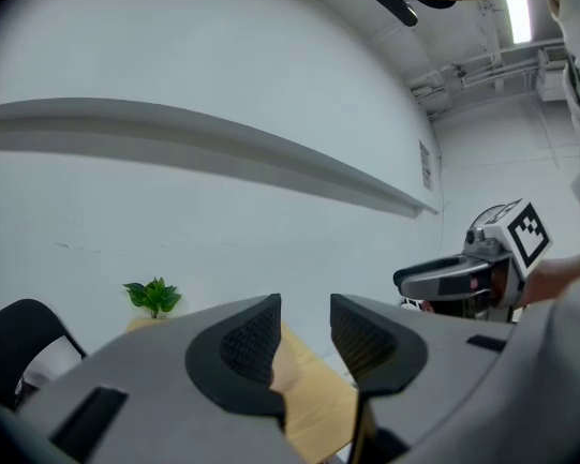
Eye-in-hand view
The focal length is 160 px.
### If you measured from the camera, would the surface at (353, 182) or the surface at (228, 91) be closer?
In the comparison between the surface at (353, 182) and the surface at (228, 91), the closer to the camera is the surface at (228, 91).

### From where the camera sits, does the surface at (404, 111) lie nearer than the surface at (310, 204)? Yes or no?
No.

### Depth ordering question: the surface at (170, 229) in front of the surface at (418, 258) relative to the camera? Yes or no?
Yes.

### How far does the camera sit from the surface at (310, 130)?
The distance between the camera and the surface at (310, 130) comes out to 63.8 centimetres.

